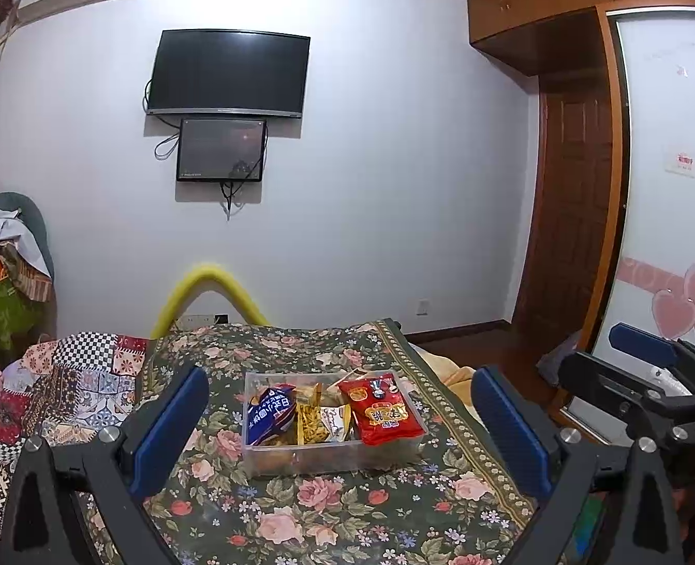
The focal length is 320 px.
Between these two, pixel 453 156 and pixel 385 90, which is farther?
pixel 453 156

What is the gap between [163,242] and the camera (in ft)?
4.223

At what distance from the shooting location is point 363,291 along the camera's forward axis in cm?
175.8

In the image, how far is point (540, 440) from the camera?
0.069 metres

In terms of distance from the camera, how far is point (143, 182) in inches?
46.05

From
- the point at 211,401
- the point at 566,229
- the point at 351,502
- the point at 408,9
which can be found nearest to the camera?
the point at 351,502

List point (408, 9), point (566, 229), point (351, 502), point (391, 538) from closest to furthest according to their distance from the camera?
1. point (391, 538)
2. point (351, 502)
3. point (408, 9)
4. point (566, 229)

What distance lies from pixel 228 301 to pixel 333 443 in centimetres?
126.2

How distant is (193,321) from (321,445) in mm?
1305

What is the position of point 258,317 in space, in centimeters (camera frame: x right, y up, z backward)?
(-44.7, -17.8, -155.7)

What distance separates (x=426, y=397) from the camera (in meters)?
0.567

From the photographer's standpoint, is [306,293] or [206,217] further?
[306,293]

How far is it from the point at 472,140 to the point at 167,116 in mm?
1688

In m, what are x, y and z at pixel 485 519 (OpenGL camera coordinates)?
(0.178, -0.306, -0.298)

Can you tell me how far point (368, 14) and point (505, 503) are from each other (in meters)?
1.966

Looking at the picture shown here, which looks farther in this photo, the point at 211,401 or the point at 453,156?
the point at 453,156

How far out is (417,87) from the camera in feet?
4.882

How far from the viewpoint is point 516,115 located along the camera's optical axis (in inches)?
70.45

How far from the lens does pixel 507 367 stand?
70.61 inches

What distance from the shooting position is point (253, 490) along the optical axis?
1.129 ft

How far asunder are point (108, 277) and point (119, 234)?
22.2 centimetres

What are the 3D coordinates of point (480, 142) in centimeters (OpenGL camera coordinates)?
(83.8, 87.0, -173.9)

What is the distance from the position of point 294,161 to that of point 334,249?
1.602 ft
